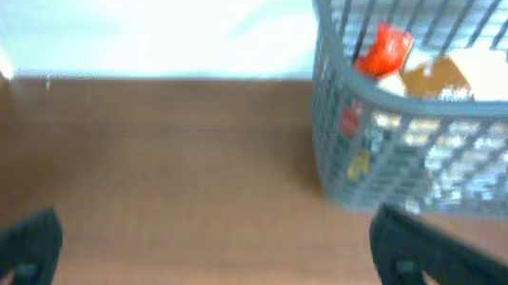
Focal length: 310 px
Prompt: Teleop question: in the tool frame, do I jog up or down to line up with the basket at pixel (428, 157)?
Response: Move down.

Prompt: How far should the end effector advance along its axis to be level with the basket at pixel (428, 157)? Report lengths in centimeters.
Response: Something like 20.8 centimeters.

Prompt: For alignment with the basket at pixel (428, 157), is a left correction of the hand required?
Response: nope

